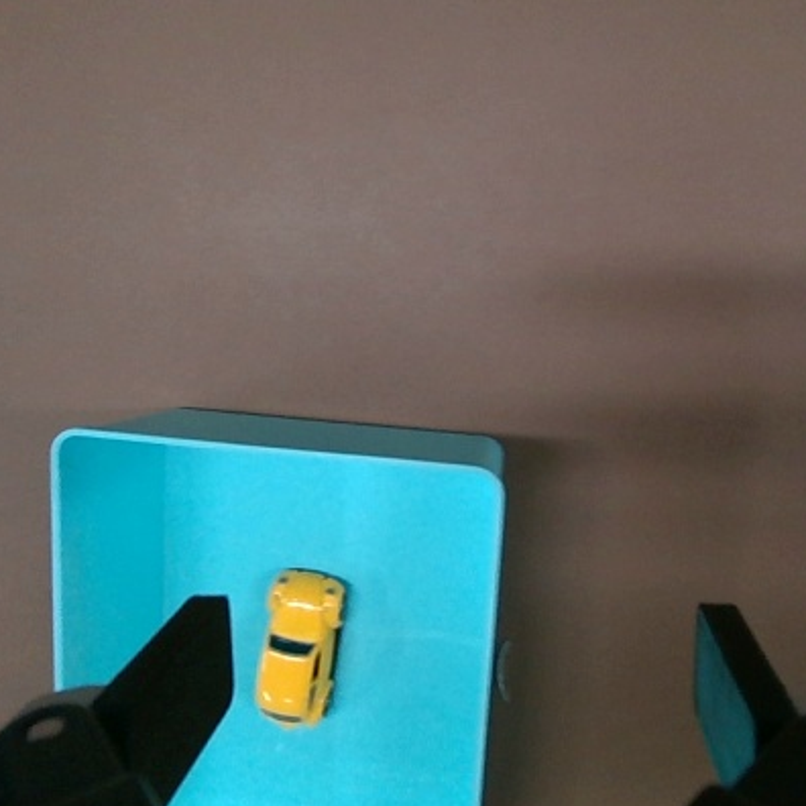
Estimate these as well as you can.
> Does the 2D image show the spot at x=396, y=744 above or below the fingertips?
below
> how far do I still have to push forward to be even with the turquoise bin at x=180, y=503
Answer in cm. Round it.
approximately 36 cm
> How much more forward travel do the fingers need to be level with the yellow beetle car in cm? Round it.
approximately 32 cm
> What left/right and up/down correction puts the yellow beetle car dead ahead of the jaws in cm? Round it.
left: 13 cm; down: 17 cm
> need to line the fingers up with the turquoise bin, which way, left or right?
left
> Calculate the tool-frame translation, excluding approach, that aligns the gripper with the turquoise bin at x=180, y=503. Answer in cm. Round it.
left: 22 cm; down: 7 cm
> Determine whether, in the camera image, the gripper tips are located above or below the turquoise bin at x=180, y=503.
below
